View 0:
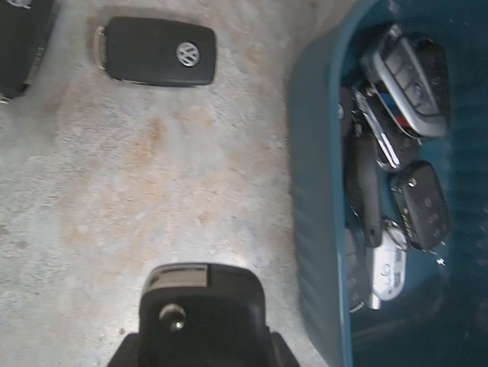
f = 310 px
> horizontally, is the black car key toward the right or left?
Left
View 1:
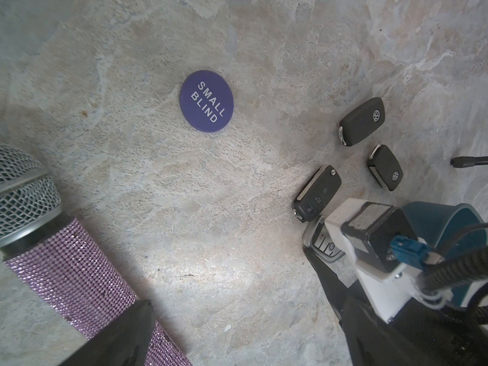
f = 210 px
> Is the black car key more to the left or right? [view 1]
Right
